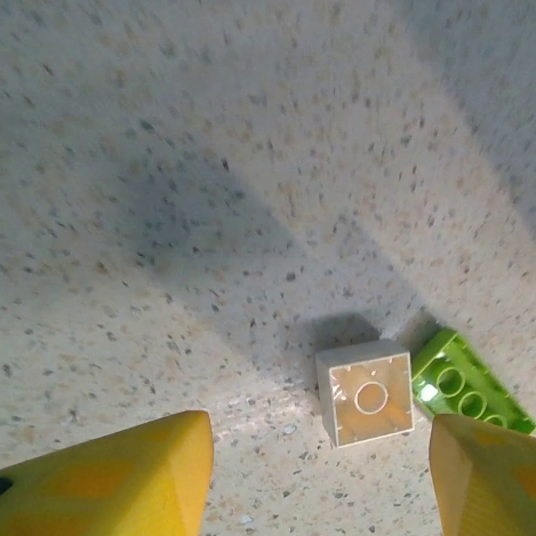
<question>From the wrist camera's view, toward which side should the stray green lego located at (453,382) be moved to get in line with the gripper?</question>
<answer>left</answer>
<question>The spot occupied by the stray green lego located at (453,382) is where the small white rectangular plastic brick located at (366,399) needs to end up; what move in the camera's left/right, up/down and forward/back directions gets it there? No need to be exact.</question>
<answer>right by 4 centimetres, up by 0 centimetres, forward by 2 centimetres</answer>
